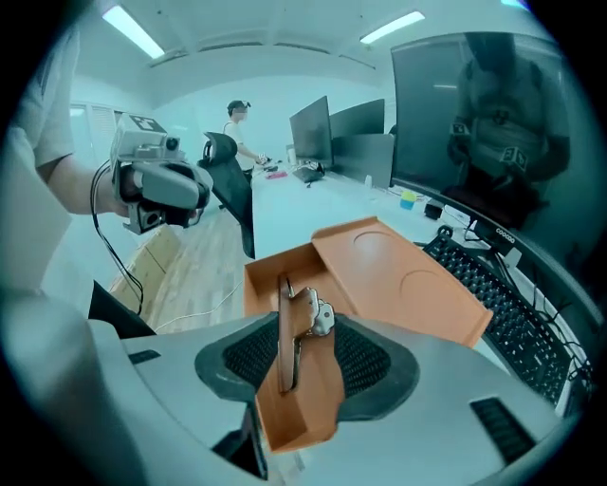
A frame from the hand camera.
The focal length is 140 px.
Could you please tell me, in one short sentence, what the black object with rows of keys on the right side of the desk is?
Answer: It is a computer keyboard.
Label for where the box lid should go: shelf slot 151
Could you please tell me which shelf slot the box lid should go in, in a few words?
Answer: Shelf slot 151
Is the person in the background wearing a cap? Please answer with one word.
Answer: Yes
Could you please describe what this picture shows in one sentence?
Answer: A wide-angle view from a gripper shows an orange box and its lid on a white desk with monitors and a keyboard, while a person stands in the background of the office.
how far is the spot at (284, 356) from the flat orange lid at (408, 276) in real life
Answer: 18.6 cm
